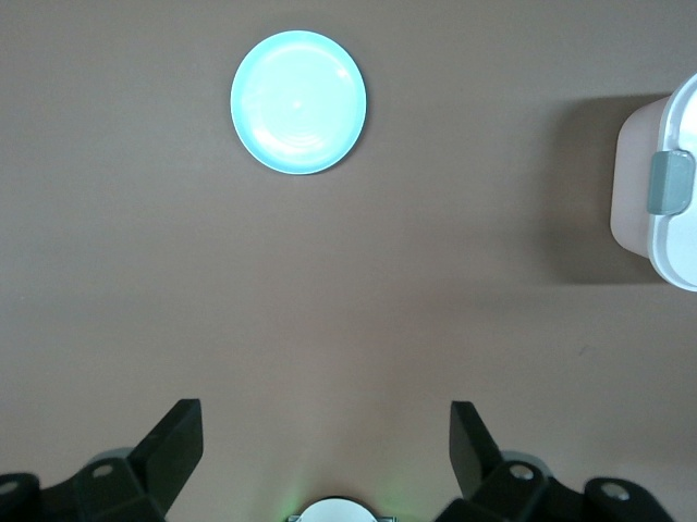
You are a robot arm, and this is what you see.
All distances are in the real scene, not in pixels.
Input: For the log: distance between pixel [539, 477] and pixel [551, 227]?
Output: 22.1 inches
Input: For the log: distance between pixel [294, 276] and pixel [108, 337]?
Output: 12.8 inches
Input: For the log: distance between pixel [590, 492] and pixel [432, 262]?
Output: 20.9 inches
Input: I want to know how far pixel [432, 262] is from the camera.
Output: 24.4 inches
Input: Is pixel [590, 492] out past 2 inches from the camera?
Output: yes
